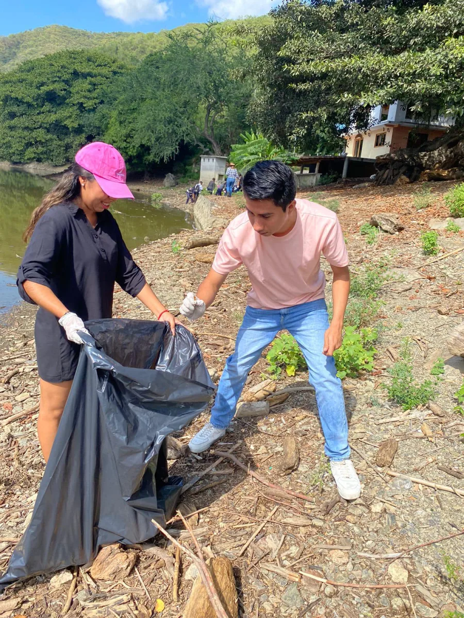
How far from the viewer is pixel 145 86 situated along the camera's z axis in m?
40.6

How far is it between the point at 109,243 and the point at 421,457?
7.93ft

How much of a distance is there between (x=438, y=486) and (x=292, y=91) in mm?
17724

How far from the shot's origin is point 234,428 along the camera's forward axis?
350 cm

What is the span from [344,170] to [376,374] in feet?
77.4

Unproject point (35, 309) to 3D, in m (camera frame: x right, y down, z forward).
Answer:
(-3.53, 0.01, 8.21)

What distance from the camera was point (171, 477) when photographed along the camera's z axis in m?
2.71

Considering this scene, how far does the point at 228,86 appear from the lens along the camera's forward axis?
35688 millimetres

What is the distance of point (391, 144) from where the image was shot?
91.0 ft

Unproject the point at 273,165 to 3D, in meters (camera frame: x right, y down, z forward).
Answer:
(0.21, -0.74, 2.35)

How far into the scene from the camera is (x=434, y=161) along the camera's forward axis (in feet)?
47.7

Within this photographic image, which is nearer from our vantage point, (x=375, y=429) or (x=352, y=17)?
(x=375, y=429)

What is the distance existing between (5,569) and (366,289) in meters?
4.65

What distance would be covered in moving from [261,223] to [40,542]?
1860mm

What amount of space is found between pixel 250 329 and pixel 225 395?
19.8 inches

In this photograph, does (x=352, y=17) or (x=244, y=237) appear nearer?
(x=244, y=237)

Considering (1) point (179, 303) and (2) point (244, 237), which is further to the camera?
(1) point (179, 303)

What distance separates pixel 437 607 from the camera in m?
2.08

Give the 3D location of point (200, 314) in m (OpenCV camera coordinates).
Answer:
(-0.19, 0.03, 2.75)

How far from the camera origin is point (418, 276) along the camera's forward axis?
251 inches

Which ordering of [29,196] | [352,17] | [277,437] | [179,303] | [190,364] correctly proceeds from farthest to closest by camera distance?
[29,196]
[352,17]
[179,303]
[277,437]
[190,364]

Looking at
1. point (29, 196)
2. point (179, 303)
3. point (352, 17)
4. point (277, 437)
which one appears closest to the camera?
point (277, 437)

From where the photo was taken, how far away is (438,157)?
47.5ft
